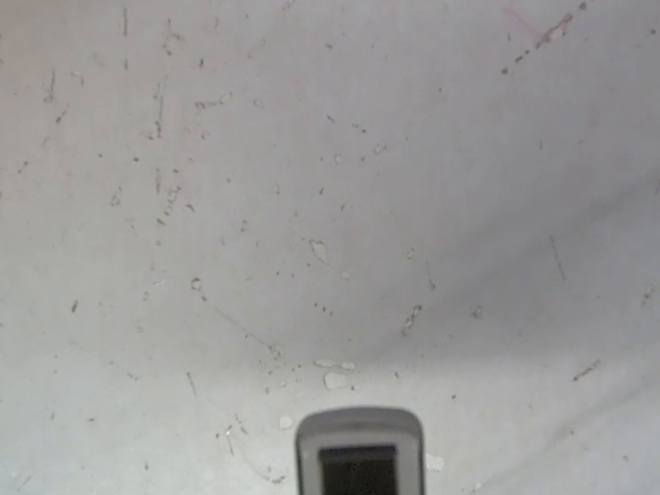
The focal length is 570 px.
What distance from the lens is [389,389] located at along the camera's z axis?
0.554ft

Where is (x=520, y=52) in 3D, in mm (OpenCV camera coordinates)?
(56, -53, 167)

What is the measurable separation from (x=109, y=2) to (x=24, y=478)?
129 mm

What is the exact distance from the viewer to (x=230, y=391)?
0.553 ft

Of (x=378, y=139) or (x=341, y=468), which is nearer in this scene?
(x=341, y=468)

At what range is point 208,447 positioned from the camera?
169 millimetres

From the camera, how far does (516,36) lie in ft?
0.55

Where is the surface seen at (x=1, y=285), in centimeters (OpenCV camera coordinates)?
(-9.3, 1.0, 16.8)

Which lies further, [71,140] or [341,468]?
[71,140]

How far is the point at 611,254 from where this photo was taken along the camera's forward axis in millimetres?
168

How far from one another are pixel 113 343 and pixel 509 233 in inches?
4.71

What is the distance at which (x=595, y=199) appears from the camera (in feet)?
0.55

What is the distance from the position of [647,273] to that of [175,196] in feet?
0.47

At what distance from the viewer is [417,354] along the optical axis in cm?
16.9

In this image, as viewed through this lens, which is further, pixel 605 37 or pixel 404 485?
pixel 605 37

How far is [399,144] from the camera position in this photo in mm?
167

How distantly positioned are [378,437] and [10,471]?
141 mm

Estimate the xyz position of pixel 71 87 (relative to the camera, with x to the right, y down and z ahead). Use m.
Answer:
(-0.072, -0.041, 0.167)

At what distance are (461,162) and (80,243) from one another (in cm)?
11.2

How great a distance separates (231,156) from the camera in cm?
16.7

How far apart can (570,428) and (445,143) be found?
89 mm
